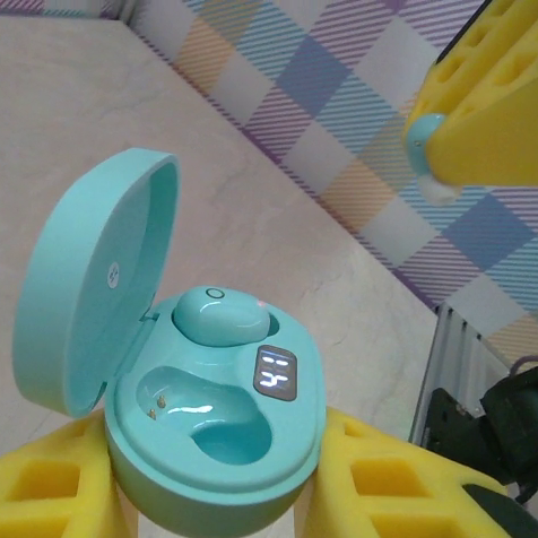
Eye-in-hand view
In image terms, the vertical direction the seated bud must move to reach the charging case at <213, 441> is down.
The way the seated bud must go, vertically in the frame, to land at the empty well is down.
